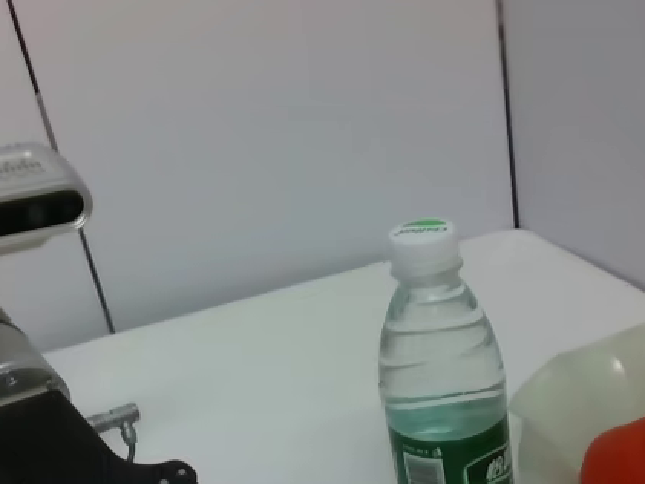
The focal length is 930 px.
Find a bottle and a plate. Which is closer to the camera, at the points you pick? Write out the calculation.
Bottle: pixel (446, 406), depth ≈ 43.6 cm
Plate: pixel (622, 389), depth ≈ 55.1 cm
Compare the depths: 43.6 < 55.1
Closer to the camera: bottle
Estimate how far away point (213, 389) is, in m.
0.708
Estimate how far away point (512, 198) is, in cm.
89.5
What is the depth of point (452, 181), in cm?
87.8
